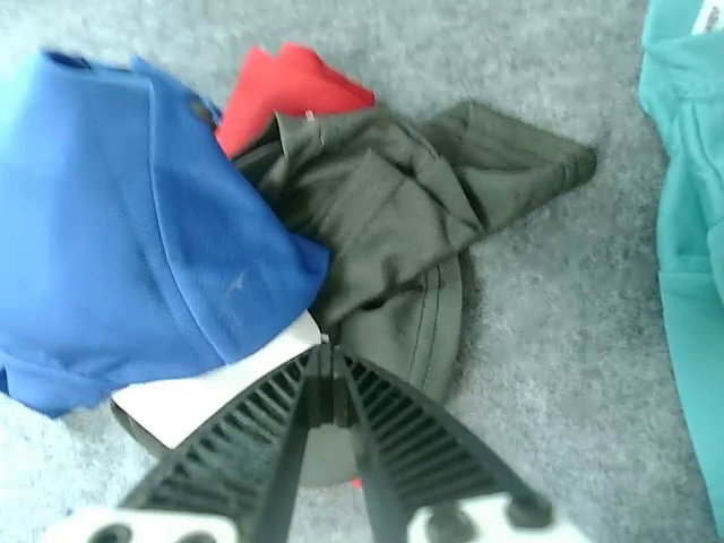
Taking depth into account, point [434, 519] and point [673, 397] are 0.17 m apart.
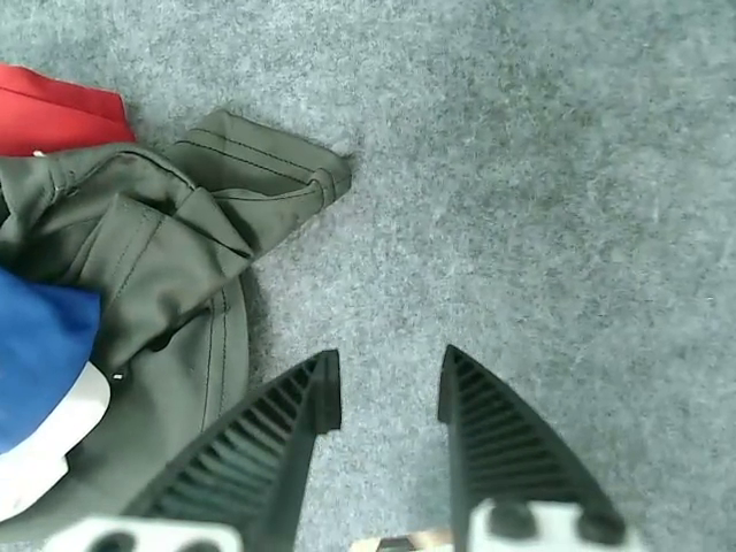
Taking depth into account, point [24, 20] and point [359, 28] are 0.16 m apart.
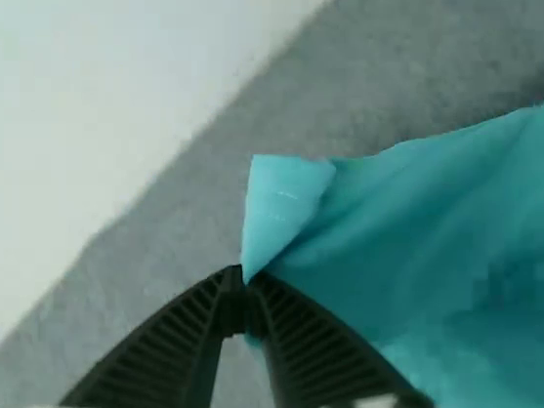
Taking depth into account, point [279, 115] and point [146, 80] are 0.11 m apart.
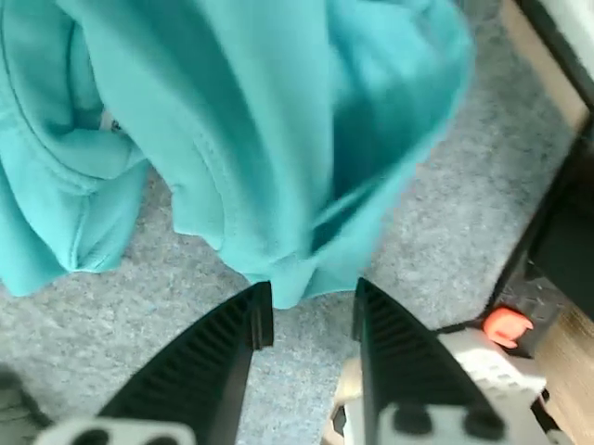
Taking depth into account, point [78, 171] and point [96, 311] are 0.09 m apart.
